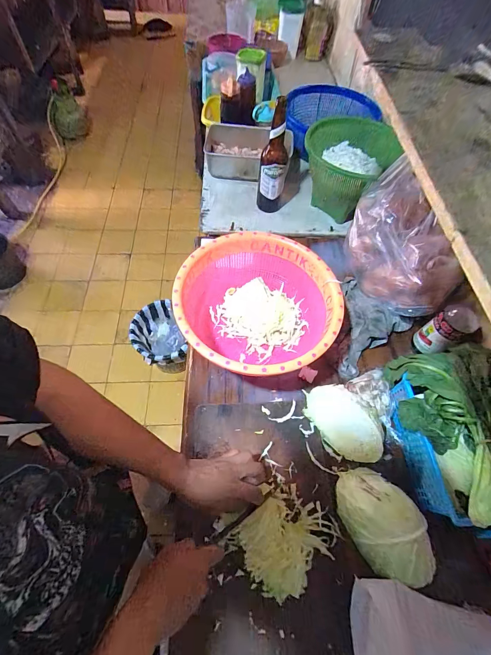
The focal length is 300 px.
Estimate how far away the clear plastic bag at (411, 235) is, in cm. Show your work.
Edges: (367, 188), (428, 315)
Real size ≈ 32.1 cm
Size in pixels = √((428 - 367)² + (315 - 188)²) = 141 px
Distance from the camera = focal length · real size / size in pixels = 300 · 32.1 / 141 = 68.3 cm
